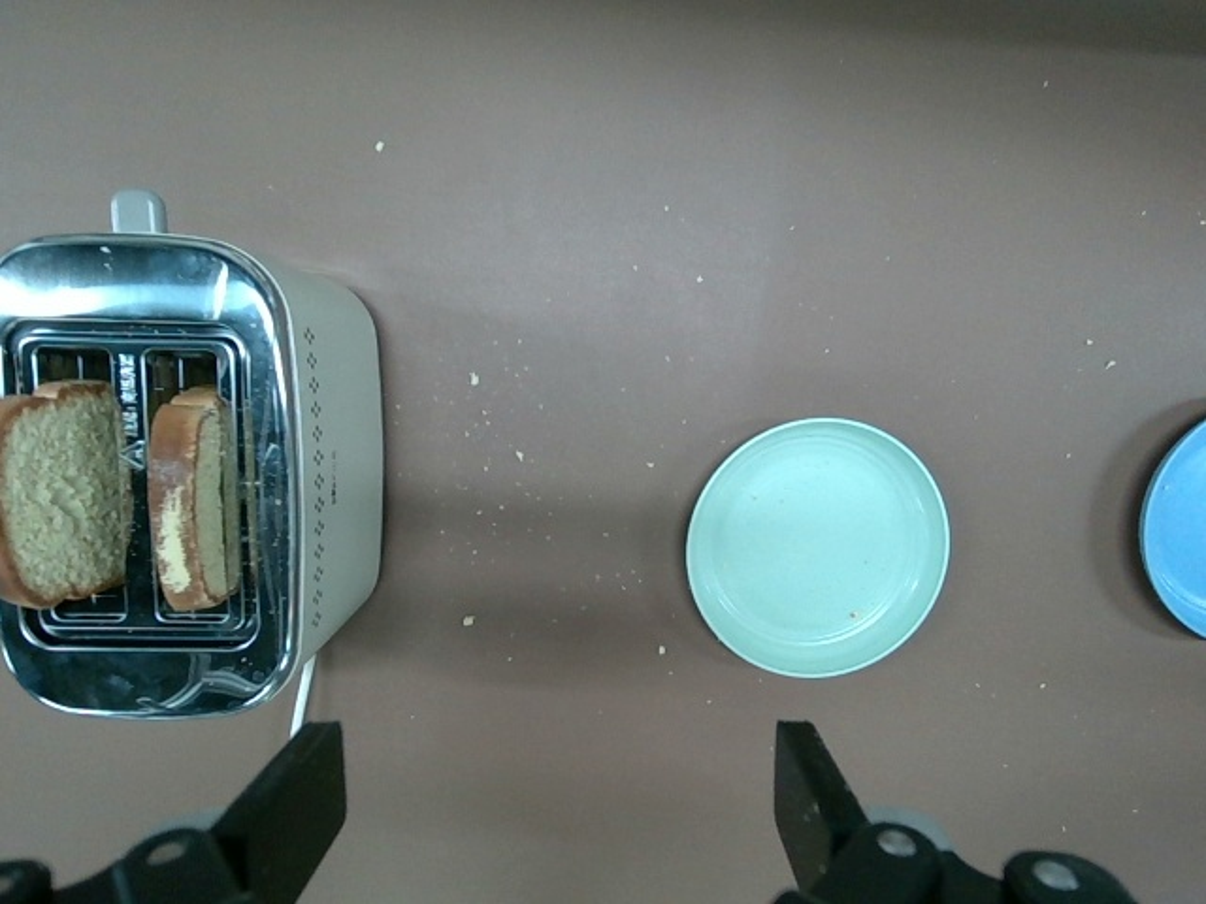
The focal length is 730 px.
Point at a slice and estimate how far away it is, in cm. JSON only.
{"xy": [65, 475], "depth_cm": 34.8}
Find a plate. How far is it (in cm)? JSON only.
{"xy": [818, 535], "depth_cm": 55.7}
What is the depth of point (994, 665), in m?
0.579
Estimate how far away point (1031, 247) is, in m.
0.538
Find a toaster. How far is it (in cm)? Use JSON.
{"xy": [153, 311], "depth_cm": 34.9}
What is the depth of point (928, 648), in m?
0.576
